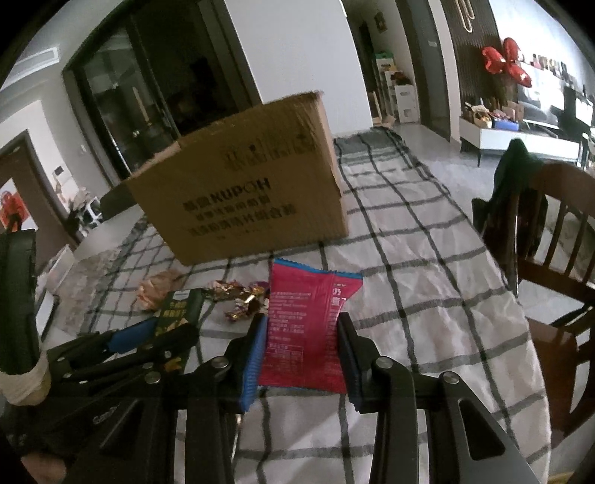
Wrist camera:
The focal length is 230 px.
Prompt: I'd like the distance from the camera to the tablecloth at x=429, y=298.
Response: 0.167 meters

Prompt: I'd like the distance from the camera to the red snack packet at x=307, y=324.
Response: 0.113 meters

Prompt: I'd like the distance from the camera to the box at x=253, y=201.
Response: 0.223 meters

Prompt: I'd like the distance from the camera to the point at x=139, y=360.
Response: 0.091 meters

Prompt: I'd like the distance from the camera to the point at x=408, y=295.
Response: 0.178 meters

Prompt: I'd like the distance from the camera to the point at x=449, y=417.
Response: 0.041 meters

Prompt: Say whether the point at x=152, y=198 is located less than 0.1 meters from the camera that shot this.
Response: no

